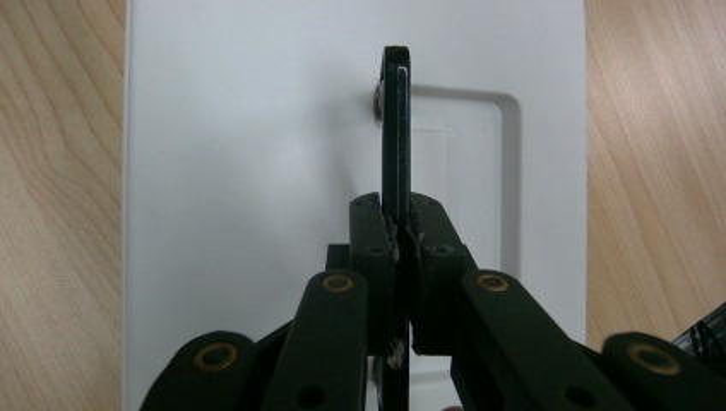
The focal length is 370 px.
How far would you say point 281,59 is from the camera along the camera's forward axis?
0.486 feet

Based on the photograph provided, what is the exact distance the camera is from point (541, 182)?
17.9 centimetres

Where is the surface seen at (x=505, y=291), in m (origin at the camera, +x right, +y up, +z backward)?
(0.027, -0.016, -0.069)

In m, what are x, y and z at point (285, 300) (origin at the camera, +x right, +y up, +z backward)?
(-0.029, -0.036, -0.142)

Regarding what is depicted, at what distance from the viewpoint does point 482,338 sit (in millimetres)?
62

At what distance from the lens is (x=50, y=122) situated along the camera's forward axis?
0.447 ft

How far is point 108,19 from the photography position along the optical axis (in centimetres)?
14.1

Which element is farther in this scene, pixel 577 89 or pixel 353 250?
pixel 577 89

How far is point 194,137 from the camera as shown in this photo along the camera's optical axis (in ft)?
0.466

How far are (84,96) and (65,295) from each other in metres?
0.075

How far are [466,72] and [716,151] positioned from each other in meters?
0.157

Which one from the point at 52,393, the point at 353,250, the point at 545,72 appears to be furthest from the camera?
the point at 545,72

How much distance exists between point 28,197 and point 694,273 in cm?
31.1

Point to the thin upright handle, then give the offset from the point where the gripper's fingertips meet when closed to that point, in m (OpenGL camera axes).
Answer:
(394, 129), offset (-0.001, 0.026, 0.018)

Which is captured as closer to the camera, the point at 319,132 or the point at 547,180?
the point at 319,132

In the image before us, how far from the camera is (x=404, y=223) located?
9.6cm

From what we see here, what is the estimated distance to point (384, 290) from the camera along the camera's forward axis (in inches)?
3.07

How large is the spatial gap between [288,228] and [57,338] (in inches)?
3.66
